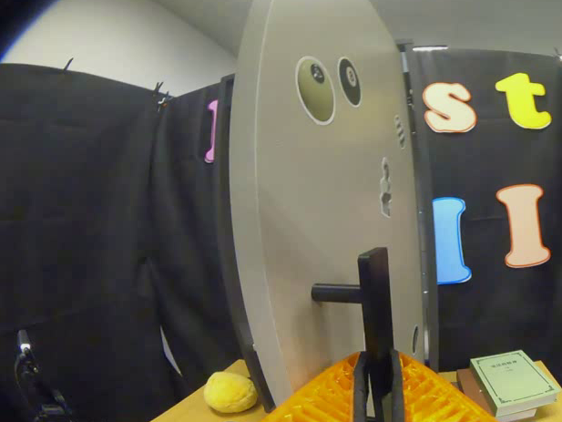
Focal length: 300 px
The camera is separated from the spot at [237, 91] by 12.3 centimetres.
The spot at [558, 97] lies at a distance from the spot at [302, 308] of about 123.2 centimetres.
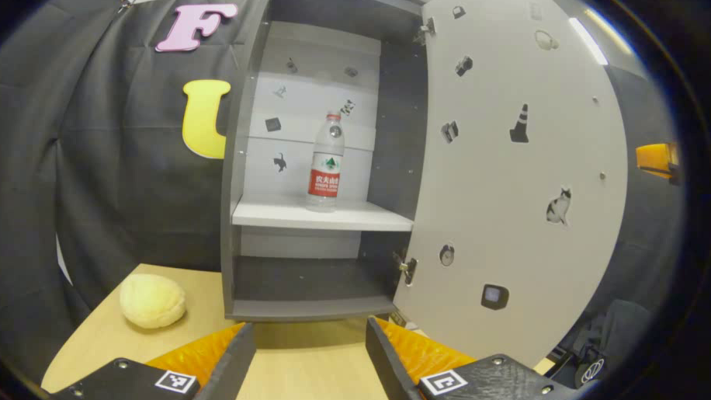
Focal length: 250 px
The camera is separated from the shelf located at [319, 215] by 47.9 centimetres.
The spot at [410, 215] lies at a distance from the spot at [433, 119] of about 23.7 centimetres.
